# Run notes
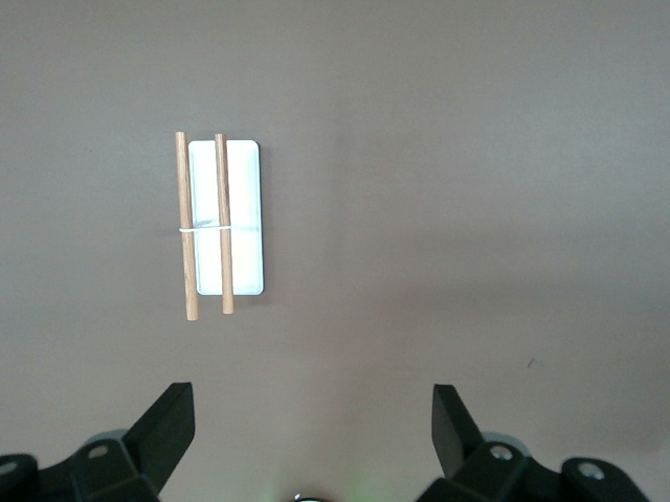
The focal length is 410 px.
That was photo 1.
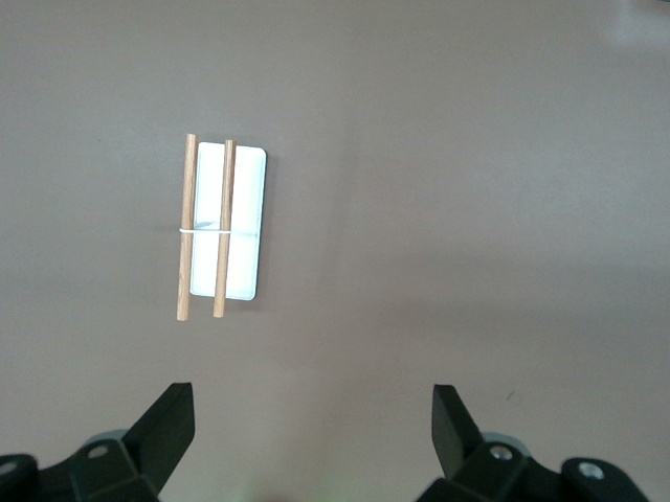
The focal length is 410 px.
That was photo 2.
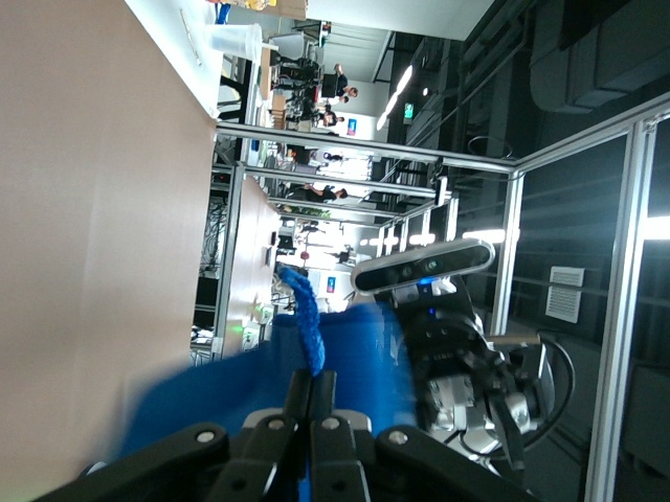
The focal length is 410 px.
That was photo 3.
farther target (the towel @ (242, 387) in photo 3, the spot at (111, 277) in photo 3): the spot at (111, 277) in photo 3
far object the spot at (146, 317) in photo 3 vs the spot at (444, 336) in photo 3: the spot at (146, 317) in photo 3
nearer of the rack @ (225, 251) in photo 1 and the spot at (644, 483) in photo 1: the rack @ (225, 251) in photo 1
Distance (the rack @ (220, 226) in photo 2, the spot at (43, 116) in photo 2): 34.9 centimetres
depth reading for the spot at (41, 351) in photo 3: 63.8 centimetres
